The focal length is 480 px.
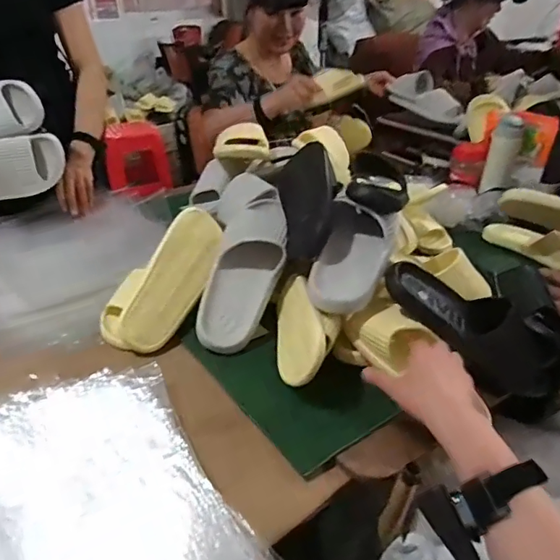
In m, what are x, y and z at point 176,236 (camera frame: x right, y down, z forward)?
(-0.173, -0.072, 0.793)

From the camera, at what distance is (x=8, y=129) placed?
1000mm

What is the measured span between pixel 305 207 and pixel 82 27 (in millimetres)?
844

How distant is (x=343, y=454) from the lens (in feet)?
1.901

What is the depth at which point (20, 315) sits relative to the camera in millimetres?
762

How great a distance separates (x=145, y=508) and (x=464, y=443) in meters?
0.321

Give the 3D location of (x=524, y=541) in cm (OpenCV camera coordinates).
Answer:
(19.8, 21.1, 38.5)

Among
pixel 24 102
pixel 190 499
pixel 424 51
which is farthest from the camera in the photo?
pixel 424 51

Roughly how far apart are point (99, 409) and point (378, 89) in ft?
5.037

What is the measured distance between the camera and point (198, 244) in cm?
82.4

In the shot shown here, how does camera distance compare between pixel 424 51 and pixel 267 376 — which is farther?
pixel 424 51

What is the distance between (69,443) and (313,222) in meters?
0.421

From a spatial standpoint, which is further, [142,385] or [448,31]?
[448,31]

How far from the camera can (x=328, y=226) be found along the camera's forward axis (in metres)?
0.686

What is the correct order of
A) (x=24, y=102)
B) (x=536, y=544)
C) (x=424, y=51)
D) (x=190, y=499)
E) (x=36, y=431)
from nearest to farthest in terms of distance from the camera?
(x=536, y=544) < (x=190, y=499) < (x=36, y=431) < (x=24, y=102) < (x=424, y=51)

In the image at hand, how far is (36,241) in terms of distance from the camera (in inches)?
40.48

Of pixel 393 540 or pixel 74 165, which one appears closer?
pixel 393 540

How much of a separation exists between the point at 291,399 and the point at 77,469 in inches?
10.68

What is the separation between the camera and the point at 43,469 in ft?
1.682

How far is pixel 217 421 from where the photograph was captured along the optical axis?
619 millimetres

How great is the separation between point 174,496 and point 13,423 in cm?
21.4

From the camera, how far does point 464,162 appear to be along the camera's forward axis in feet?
4.388

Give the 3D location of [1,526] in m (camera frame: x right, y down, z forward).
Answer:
(-0.271, 0.239, 0.463)
